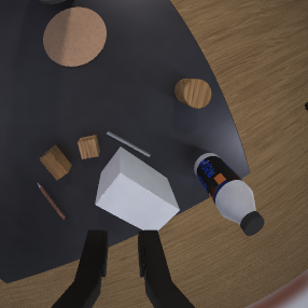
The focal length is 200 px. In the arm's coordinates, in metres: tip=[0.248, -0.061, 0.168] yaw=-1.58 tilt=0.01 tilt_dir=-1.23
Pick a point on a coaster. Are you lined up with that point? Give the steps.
Coaster: at (75, 37)
Spot straight below the gripper: (122, 123)
Offset right in the image: about -0.073 m
Offset up in the image: about 0.141 m
Image right, in the arm's axes = (cos(yaw), sin(yaw)) = (cos(-1.58), sin(-1.58)) = (-0.009, -1.000)
Image up, in the arm's axes = (-sin(yaw), cos(yaw)) = (1.000, -0.009)
Move = offset right * image right + offset up * image up = -0.073 * (-0.009, -1.000) + 0.141 * (1.000, -0.009) = (0.142, 0.072) m
Goal = tip + move = (0.248, -0.061) + (0.142, 0.072) = (0.390, 0.011) m
Length of the move = sqrt(0.142^2 + 0.072^2) = 0.159 m
Lined up (within 0.02 m)? 0.159 >= 0.02, so no
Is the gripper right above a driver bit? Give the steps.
Driver bit: at (128, 143)
Spot straight below the gripper: (122, 123)
Offset right in the image: about 0.011 m
Offset up in the image: about -0.034 m
Image right, in the arm's axes = (cos(yaw), sin(yaw)) = (cos(-1.58), sin(-1.58)) = (-0.009, -1.000)
Image up, in the arm's axes = (-sin(yaw), cos(yaw)) = (1.000, -0.009)
Move = offset right * image right + offset up * image up = 0.011 * (-0.009, -1.000) + (-0.034) * (1.000, -0.009) = (-0.034, -0.011) m
Goal = tip + move = (0.248, -0.061) + (-0.034, -0.011) = (0.214, -0.072) m
Length of the move = sqrt((-0.034)^2 + (-0.011)^2) = 0.036 m
Lined up (within 0.02 m)? 0.036 >= 0.02, so no
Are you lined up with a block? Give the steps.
Block: at (89, 146)
Spot straight below the gripper: (122, 123)
Offset right in the image: about -0.052 m
Offset up in the image: about -0.032 m
Image right, in the arm's axes = (cos(yaw), sin(yaw)) = (cos(-1.58), sin(-1.58)) = (-0.009, -1.000)
Image up, in the arm's axes = (-sin(yaw), cos(yaw)) = (1.000, -0.009)
Move = offset right * image right + offset up * image up = -0.052 * (-0.009, -1.000) + (-0.032) * (1.000, -0.009) = (-0.032, 0.052) m
Goal = tip + move = (0.248, -0.061) + (-0.032, 0.052) = (0.216, -0.009) m
Length of the move = sqrt((-0.032)^2 + 0.052^2) = 0.061 m
Lined up (within 0.02 m)? 0.061 >= 0.02, so no
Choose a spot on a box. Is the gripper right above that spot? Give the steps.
Box: at (136, 192)
Spot straight below the gripper: (122, 123)
Offset right in the image: about 0.019 m
Offset up in the image: about -0.069 m
Image right, in the arm's axes = (cos(yaw), sin(yaw)) = (cos(-1.58), sin(-1.58)) = (-0.009, -1.000)
Image up, in the arm's axes = (-sin(yaw), cos(yaw)) = (1.000, -0.009)
Move = offset right * image right + offset up * image up = 0.019 * (-0.009, -1.000) + (-0.069) * (1.000, -0.009) = (-0.069, -0.018) m
Goal = tip + move = (0.248, -0.061) + (-0.069, -0.018) = (0.179, -0.079) m
Length of the move = sqrt((-0.069)^2 + (-0.018)^2) = 0.071 m
Lined up (within 0.02 m)? 0.071 >= 0.02, so no
